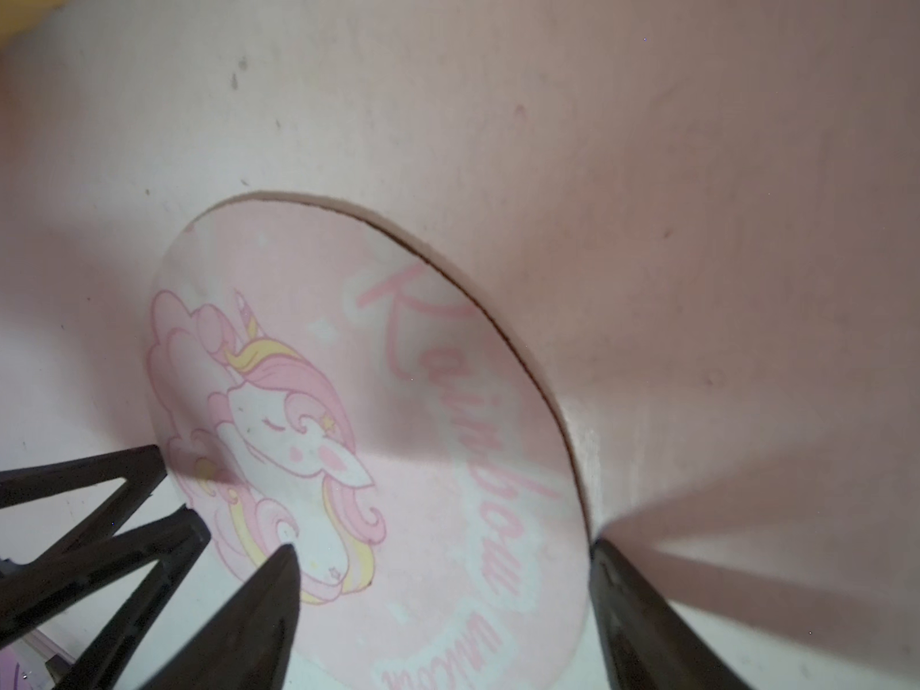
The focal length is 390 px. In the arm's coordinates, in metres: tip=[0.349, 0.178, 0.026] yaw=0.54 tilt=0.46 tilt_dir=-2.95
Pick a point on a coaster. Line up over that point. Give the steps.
Coaster: at (421, 419)
Going straight down, the gripper lands at: (478, 521)
Gap right in the image ≈ -0.017 m
Gap up in the image ≈ 0.026 m
Image right, in the arm's axes = (cos(yaw), sin(yaw)) = (cos(0.54), sin(0.54)) = (0.858, 0.514)
Image up, in the arm's axes = (-sin(yaw), cos(yaw)) = (-0.514, 0.858)
Move = gap right · image right + gap up · image up = -0.017 · (0.858, 0.514) + 0.026 · (-0.514, 0.858) = (-0.028, 0.014) m
New position = tip + move = (0.349, 0.178) + (-0.028, 0.014) = (0.321, 0.192) m
Distance to move = √((-0.028)² + 0.014²) = 0.031 m
Already lined up (within 0.02 m)? 0.031 ≥ 0.02, so no
